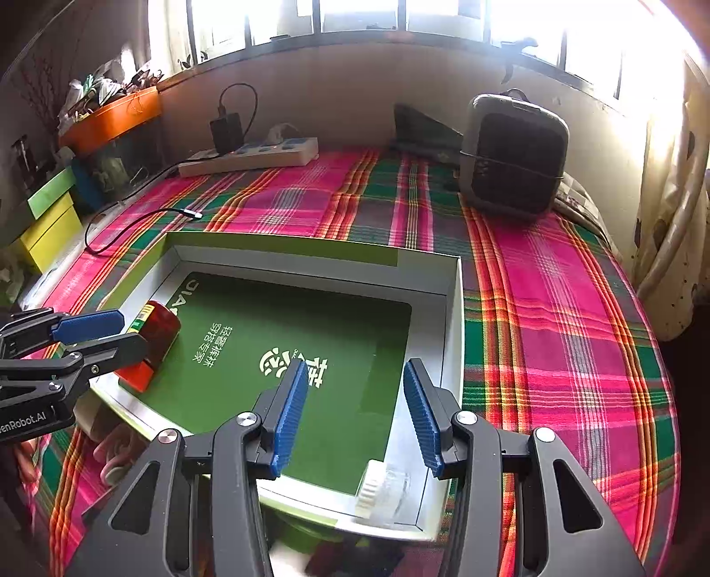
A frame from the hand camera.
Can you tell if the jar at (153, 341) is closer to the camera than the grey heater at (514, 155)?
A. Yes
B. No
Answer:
A
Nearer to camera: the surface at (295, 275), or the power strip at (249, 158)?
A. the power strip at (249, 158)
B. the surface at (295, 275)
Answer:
B
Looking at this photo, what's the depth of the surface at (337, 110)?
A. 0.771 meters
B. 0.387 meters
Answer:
B
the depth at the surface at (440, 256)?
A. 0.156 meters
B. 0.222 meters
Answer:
A
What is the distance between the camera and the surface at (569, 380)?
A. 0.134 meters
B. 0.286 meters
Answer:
A
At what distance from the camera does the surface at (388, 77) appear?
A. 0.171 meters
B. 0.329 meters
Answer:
B
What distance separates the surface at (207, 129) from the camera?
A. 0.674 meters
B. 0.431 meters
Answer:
B
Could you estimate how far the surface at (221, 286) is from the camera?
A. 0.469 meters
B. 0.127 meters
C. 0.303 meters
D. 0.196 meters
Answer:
D
